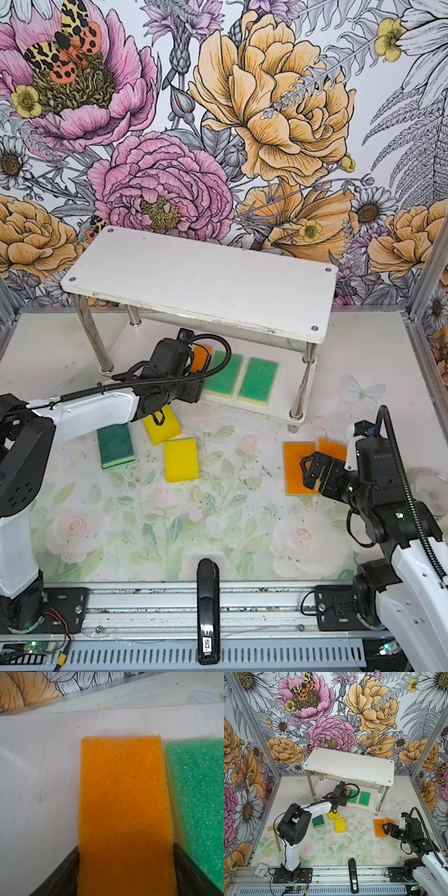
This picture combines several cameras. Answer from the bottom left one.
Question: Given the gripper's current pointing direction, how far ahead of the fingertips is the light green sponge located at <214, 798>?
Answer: 0.022 meters

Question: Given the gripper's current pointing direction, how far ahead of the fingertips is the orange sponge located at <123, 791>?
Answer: 0.018 meters

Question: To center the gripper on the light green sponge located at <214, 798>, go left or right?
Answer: right

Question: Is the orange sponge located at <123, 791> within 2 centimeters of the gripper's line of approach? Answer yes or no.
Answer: no

